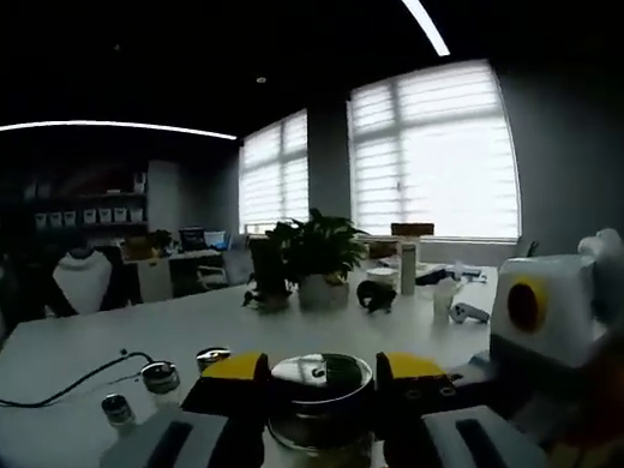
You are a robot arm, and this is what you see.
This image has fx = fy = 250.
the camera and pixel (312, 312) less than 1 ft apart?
No
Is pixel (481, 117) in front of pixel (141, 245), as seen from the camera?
Yes
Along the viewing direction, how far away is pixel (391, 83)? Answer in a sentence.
It's roughly 7.5 ft from the lens.
